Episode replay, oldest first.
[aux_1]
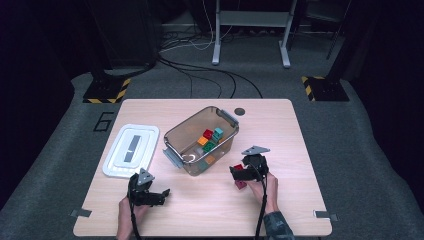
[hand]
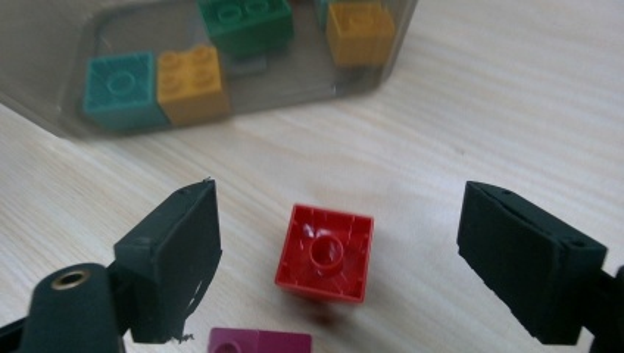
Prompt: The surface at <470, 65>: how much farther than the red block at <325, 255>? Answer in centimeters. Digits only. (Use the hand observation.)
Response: 6.4

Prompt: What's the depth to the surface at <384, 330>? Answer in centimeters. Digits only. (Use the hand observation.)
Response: 12.5

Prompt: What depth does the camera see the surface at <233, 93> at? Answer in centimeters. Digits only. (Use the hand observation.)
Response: 17.3

